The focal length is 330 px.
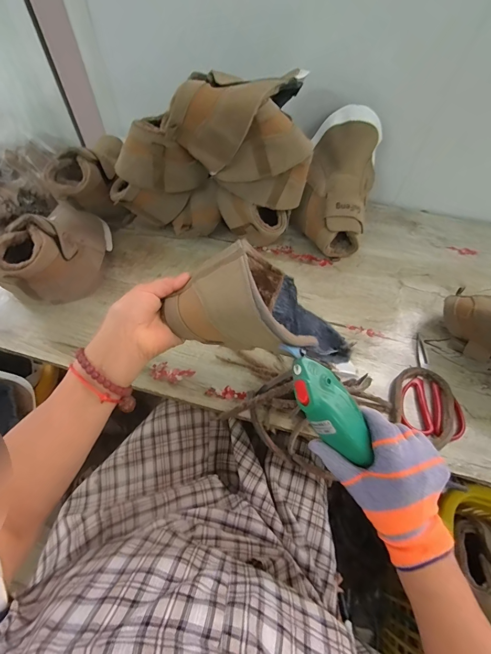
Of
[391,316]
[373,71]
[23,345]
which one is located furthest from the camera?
[373,71]

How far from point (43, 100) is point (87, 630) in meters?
1.307

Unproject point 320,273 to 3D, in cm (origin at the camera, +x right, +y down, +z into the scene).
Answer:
(15.8, -11.2, 69.2)

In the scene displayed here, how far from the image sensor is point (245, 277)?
1.055ft

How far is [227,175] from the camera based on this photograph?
21.51 inches

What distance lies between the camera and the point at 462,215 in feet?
2.660

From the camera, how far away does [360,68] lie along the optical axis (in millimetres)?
713

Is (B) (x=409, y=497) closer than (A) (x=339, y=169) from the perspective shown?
Yes

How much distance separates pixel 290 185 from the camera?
580mm

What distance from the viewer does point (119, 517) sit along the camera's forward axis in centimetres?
44.0

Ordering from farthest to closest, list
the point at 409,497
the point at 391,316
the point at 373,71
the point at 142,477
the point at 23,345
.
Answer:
the point at 373,71
the point at 391,316
the point at 23,345
the point at 142,477
the point at 409,497

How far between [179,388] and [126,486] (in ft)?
0.525

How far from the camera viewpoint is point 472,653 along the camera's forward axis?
268 millimetres

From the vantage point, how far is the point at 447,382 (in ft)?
1.866

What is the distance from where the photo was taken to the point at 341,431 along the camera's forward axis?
0.316 meters

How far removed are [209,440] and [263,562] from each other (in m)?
0.204

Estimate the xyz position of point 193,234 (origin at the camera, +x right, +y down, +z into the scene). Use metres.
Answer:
(-0.107, -0.191, 0.676)

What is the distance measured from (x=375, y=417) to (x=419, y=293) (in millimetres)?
454

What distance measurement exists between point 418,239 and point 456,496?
53.7 cm

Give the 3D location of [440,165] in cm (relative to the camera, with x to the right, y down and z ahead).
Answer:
(45.1, -37.2, 75.6)

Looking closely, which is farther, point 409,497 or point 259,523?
point 259,523

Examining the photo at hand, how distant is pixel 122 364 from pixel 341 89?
79.5 cm

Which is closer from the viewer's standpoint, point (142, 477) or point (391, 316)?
point (142, 477)
